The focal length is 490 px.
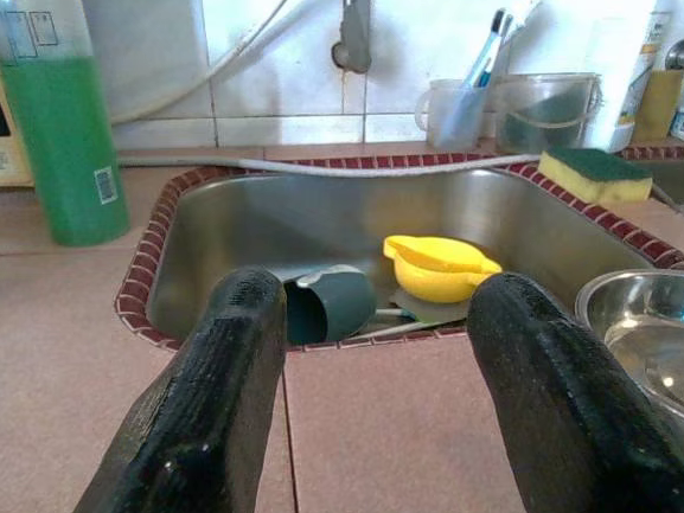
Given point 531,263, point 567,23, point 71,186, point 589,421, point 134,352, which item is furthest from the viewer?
point 567,23

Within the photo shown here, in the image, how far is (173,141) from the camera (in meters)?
0.61

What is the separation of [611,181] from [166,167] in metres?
0.48

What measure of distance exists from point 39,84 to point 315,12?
13.84 inches

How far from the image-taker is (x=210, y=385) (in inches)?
2.55

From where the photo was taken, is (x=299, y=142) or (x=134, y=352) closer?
(x=134, y=352)

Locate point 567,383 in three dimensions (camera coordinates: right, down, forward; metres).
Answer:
(0.032, 0.018, 0.067)

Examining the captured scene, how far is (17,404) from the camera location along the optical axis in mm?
231

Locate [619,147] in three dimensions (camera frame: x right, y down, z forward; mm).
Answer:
(368, -145, 627)

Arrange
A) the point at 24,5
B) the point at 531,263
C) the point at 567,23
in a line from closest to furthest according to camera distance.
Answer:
the point at 24,5, the point at 531,263, the point at 567,23

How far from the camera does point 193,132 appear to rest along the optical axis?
1.989 ft

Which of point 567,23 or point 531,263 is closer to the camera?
point 531,263

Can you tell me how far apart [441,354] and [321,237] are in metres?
0.36

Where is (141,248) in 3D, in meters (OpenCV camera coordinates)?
(-0.158, -0.006, 0.376)

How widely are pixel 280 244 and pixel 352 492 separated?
16.81 inches

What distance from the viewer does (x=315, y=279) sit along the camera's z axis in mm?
489

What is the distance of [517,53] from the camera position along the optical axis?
0.64 meters

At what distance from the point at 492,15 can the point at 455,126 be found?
5.98 inches

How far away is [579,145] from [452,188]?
0.532 feet

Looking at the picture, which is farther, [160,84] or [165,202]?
[160,84]

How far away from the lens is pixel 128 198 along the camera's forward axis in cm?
46.3

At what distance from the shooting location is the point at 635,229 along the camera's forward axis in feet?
1.40

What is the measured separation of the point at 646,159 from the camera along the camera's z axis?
0.65 metres
